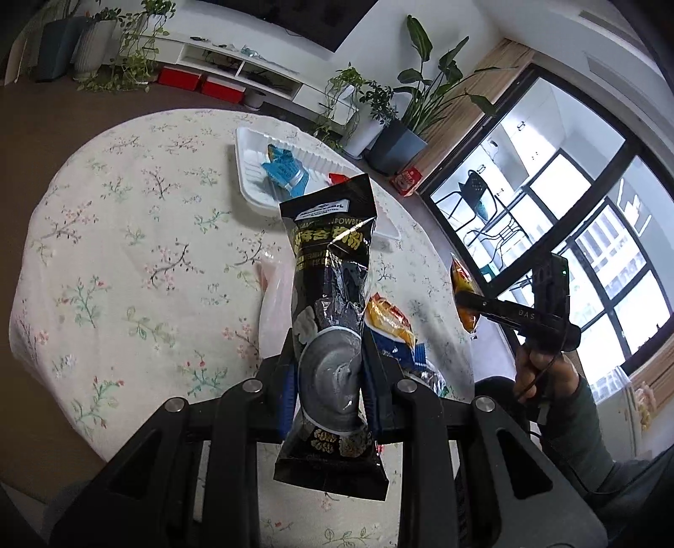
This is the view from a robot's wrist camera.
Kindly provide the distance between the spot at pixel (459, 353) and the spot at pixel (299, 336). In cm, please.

36.6

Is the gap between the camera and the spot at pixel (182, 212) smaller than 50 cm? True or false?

true

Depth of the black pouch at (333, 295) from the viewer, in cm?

10.8

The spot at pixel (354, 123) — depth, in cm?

203.5

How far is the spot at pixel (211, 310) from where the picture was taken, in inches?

7.9

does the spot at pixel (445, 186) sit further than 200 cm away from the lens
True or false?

true

